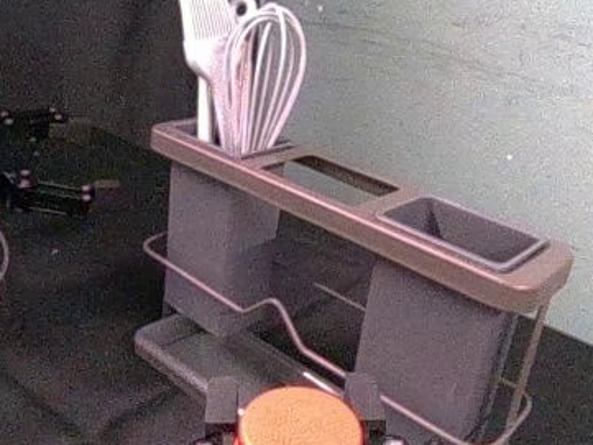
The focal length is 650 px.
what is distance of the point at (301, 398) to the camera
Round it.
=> 0.15 metres
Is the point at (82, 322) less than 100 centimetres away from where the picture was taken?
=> yes
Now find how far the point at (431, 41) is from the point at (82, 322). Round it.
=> 0.60 metres
